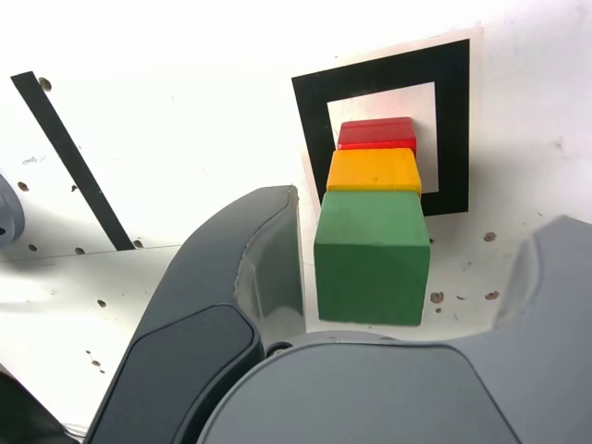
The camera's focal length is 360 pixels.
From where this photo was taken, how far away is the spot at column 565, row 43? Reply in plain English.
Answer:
About 0.180 meters.
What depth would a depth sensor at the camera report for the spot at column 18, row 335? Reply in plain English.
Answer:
I'd say 0.428 meters.
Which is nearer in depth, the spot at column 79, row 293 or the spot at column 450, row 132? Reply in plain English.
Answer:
It looks like the spot at column 450, row 132 is nearer.
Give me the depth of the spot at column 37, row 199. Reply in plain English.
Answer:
The depth is 0.302 meters.
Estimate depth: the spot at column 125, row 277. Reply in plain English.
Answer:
Somewhere near 0.336 meters.
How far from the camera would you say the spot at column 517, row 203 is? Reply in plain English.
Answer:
Depth: 0.229 meters.
